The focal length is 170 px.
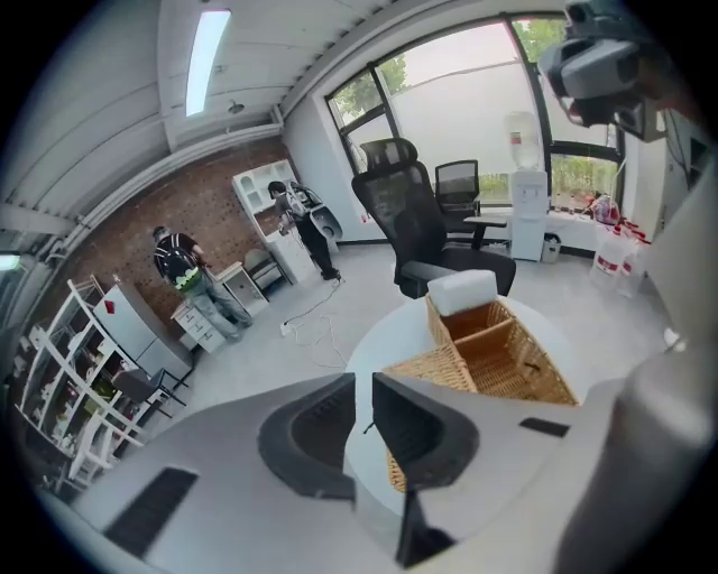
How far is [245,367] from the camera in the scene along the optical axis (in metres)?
1.48

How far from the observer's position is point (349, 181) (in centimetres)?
252.3

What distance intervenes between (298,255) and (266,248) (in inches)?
28.91

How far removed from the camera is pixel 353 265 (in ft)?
8.21

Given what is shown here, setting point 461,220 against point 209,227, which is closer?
point 461,220

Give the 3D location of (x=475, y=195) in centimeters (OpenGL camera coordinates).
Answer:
(112.9, 91.8, -136.6)

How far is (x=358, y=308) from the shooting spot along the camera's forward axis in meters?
1.65

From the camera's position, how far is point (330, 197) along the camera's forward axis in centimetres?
287.1

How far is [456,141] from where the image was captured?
1480 millimetres

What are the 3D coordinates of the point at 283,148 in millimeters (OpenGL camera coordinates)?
(-1492, 2689, -2535)

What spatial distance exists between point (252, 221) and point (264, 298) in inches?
51.42

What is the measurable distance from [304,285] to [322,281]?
0.34 meters

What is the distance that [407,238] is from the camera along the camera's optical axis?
84.9cm

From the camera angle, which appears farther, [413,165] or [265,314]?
[265,314]

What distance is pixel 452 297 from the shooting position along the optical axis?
0.850ft

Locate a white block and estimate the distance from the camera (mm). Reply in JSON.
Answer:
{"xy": [462, 289], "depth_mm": 255}

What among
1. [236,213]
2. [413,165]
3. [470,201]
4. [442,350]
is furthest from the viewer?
[236,213]

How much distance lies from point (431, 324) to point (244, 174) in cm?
316.0
